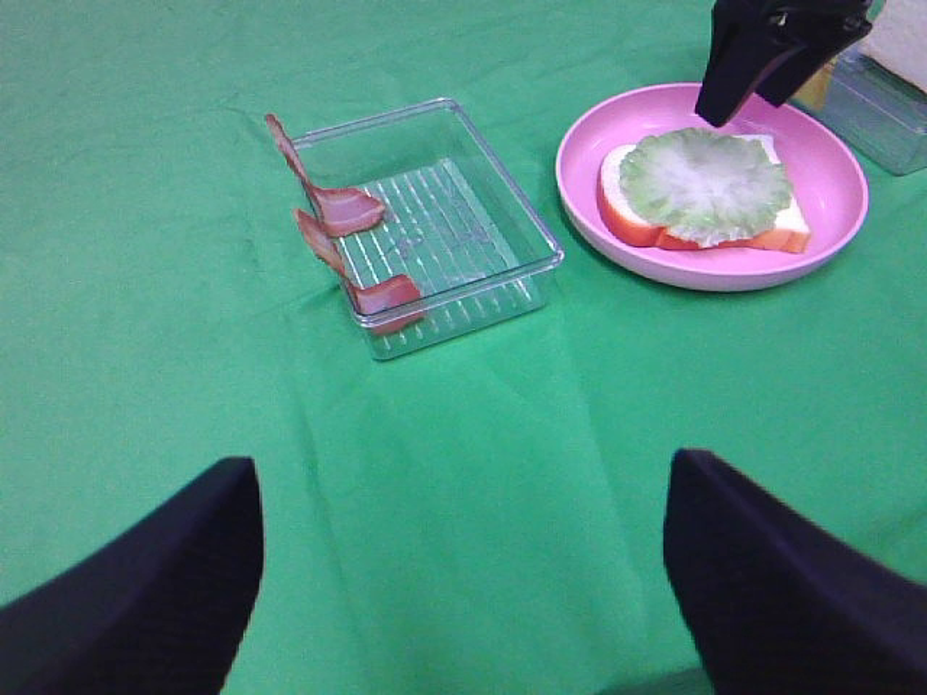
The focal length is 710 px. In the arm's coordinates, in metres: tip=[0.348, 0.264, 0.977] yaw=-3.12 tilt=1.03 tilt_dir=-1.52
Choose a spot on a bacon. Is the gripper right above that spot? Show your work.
Bacon: pixel (349, 210)
Where the gripper would land: below the picture
Offset right in the picture ~ -0.089 m
Offset up in the picture ~ 0.341 m
Picture right, in the arm's axes = (cos(yaw), sin(yaw)) = (cos(-3.12), sin(-3.12)) = (-1.000, -0.022)
Picture up, in the arm's axes = (-sin(yaw), cos(yaw)) = (0.022, -1.000)
Move = offset right * picture right + offset up * picture up = -0.089 * (-1.000, -0.022) + 0.341 * (0.022, -1.000) = (0.097, -0.339) m
New position = tip + move = (0.348, 0.264) + (0.097, -0.339) = (0.445, -0.075) m
Distance to move = sqrt(0.097**2 + (-0.339)**2) = 0.353 m
Lined up (within 0.02 m)? 0.353 >= 0.02, so no
